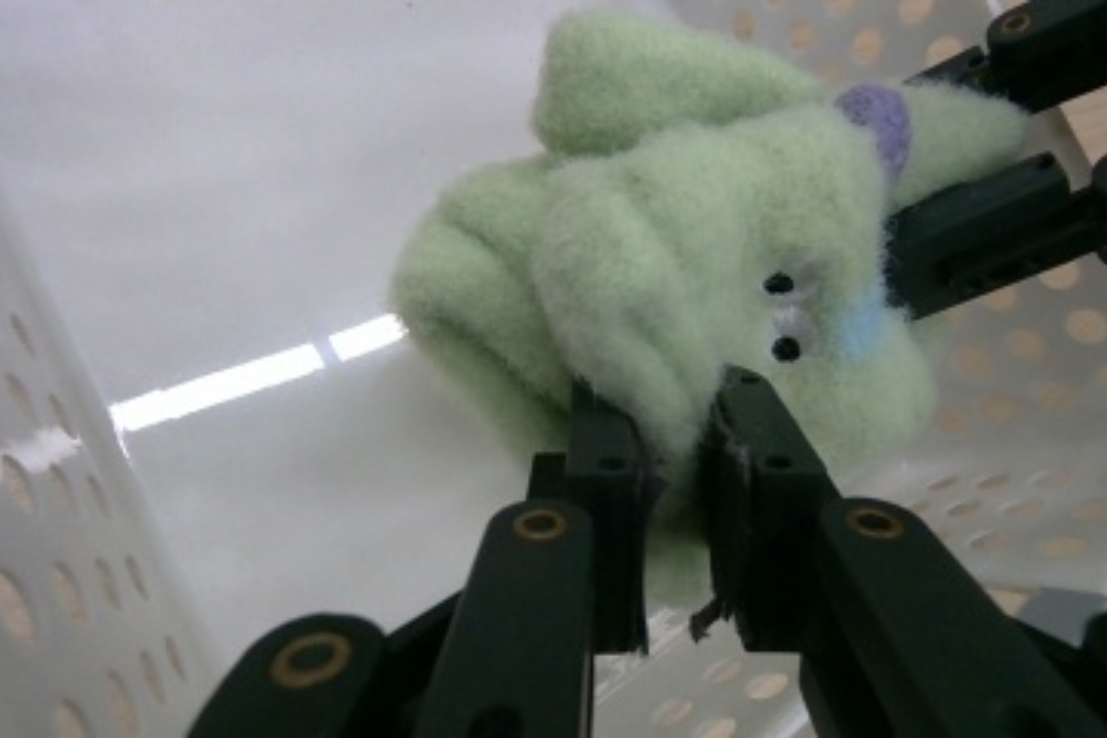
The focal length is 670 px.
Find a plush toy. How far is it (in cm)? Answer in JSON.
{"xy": [653, 253], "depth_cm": 8.3}
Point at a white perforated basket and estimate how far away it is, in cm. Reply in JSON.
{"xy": [235, 475], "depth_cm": 14.0}
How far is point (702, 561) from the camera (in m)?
0.096
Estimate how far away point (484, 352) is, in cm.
9.3
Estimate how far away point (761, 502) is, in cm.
7.2
